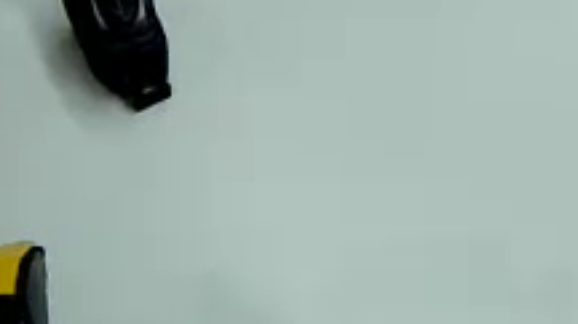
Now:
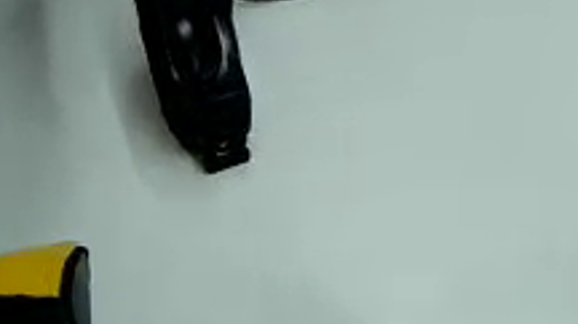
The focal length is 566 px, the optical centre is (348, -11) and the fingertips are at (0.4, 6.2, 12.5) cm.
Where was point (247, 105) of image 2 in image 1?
[165, 49]
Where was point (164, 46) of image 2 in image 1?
out of view
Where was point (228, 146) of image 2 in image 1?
[152, 84]
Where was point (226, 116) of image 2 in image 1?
[147, 58]
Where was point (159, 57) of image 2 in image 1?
[81, 11]
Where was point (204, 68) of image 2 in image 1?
[126, 12]
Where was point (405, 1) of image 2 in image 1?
out of view
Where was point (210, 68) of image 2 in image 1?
[130, 13]
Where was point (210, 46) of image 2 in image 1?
out of view
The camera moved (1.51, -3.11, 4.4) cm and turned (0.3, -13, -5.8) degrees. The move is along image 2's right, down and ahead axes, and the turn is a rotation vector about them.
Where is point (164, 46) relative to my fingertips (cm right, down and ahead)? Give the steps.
Match in image 1: out of view, so can't triangulate
Estimated depth ~ 24.9 cm
Right of the camera ~ -8.4 cm
Down from the camera ~ 2.6 cm
Offset = (right, down, depth) - fingertips = (-8.4, 2.6, 24.9) - (0.4, 6.2, 12.5) = (-8.8, -3.6, 12.4) cm
Between the fingers? no
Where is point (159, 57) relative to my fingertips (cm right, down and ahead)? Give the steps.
Match in image 1: (81, 11)
Lens distortion: too large to triangulate
Estimated depth ~ 25.5 cm
Right of the camera ~ -8.9 cm
Down from the camera ~ 3.2 cm
Offset = (right, down, depth) - fingertips = (-8.9, 3.2, 25.5) - (0.4, 6.2, 12.5) = (-9.3, -3.0, 13.0) cm
Between the fingers? no
